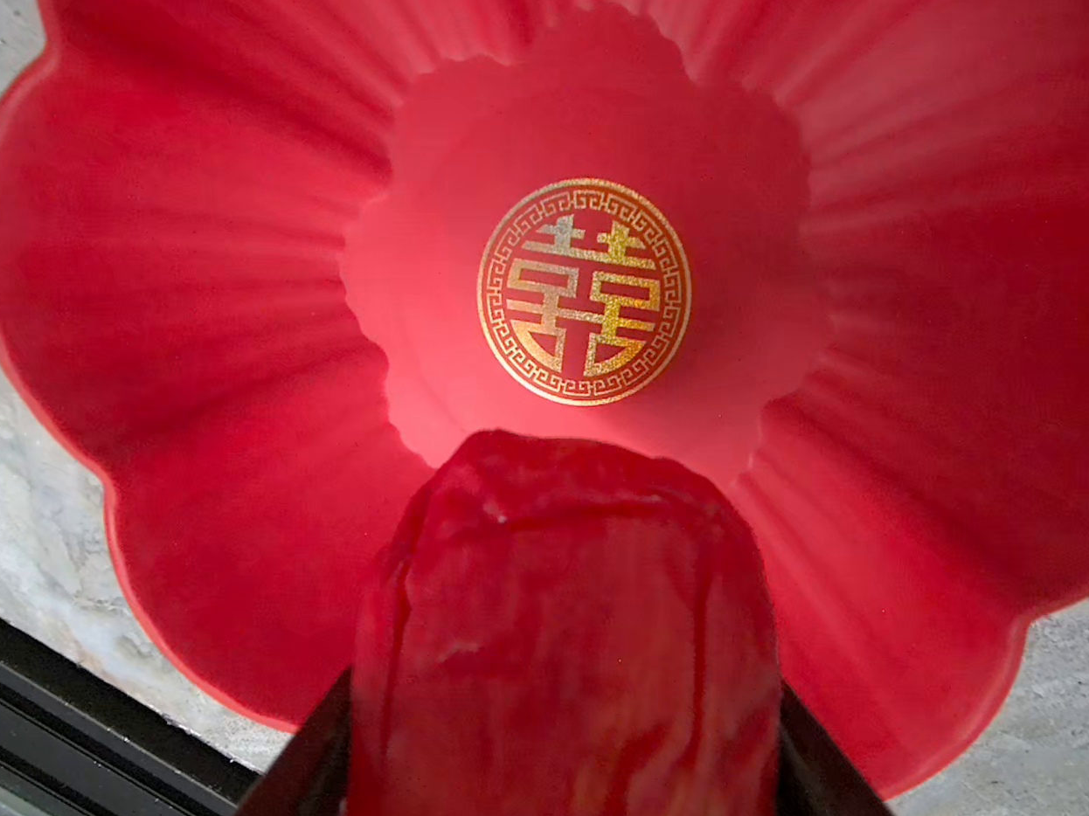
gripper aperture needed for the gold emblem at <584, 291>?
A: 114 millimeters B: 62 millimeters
B
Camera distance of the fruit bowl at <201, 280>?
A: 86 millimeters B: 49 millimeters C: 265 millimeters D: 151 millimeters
D
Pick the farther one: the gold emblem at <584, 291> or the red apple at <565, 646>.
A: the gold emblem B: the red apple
A
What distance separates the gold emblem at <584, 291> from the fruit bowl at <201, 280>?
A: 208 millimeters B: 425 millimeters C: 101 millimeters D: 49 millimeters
C
